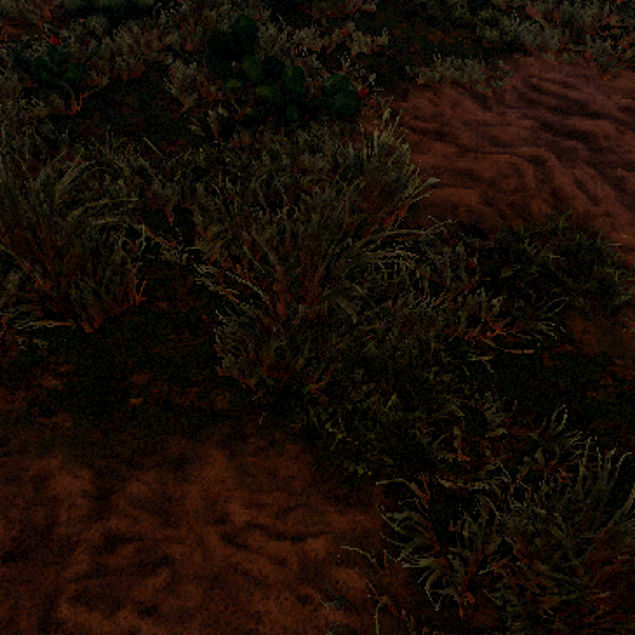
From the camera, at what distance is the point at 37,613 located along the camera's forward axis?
4.70 feet

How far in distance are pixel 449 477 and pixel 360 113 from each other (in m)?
2.51

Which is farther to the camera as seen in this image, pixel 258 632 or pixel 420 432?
pixel 420 432

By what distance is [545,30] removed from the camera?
4.61 m

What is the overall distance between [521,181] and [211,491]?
94.8 inches

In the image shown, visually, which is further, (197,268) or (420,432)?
(197,268)

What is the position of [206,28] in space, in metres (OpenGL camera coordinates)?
(-0.74, 1.92, -3.87)

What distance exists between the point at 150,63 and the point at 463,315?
296 cm

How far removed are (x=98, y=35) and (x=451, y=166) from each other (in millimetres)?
2739

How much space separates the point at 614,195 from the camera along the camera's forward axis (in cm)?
305

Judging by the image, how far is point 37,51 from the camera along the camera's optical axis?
3.84m

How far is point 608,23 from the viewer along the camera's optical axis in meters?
5.15

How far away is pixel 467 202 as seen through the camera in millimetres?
2932

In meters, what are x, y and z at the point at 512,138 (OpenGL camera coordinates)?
(1.21, 1.09, -3.49)

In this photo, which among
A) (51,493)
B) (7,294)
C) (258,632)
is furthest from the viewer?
(7,294)

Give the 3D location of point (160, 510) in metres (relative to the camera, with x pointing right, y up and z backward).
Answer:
(-0.47, -0.58, -1.65)

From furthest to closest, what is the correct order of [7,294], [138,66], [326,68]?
[326,68]
[138,66]
[7,294]

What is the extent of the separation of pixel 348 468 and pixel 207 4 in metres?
3.68

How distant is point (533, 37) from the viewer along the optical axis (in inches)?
178

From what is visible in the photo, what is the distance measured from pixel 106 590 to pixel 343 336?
3.75ft

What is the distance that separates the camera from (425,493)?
1.72 meters

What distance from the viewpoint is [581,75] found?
4319mm

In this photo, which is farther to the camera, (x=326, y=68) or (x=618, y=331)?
(x=326, y=68)
